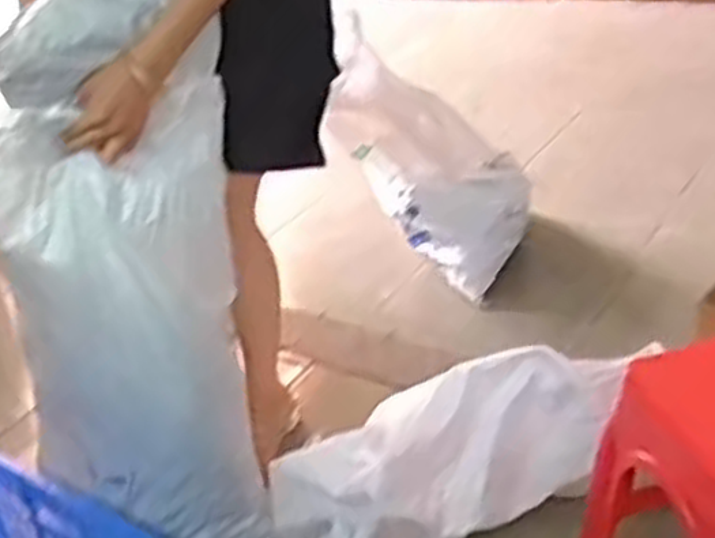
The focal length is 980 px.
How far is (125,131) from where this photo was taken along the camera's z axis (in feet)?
3.501

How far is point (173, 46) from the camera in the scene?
1.068m

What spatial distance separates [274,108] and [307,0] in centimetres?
17.4

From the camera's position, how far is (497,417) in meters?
1.306

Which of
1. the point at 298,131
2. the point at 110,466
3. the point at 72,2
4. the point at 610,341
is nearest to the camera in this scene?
the point at 72,2

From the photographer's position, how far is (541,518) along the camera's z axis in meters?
1.399

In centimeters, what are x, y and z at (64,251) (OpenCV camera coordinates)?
(-34.0, -2.1, 113.2)

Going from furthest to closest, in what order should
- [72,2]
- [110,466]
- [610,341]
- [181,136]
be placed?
[610,341] > [110,466] > [181,136] > [72,2]

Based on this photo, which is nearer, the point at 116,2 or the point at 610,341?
the point at 116,2

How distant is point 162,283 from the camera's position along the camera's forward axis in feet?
3.791

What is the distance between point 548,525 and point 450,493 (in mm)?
180

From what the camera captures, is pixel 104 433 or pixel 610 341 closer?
pixel 104 433

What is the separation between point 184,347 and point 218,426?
0.131m

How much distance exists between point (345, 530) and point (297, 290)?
109.5 cm

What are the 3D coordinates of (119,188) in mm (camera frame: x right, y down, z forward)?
(-274, -92, 1122)

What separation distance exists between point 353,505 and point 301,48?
24.84 inches

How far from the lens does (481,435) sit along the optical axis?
1.305 m

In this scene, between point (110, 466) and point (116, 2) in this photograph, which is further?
point (110, 466)

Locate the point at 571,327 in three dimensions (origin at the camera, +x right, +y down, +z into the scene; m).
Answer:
(0.437, 0.119, 2.034)

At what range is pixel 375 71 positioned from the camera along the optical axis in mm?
1736

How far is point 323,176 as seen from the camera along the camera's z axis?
2098 mm

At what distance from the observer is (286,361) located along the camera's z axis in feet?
6.009

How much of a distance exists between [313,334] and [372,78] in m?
0.493
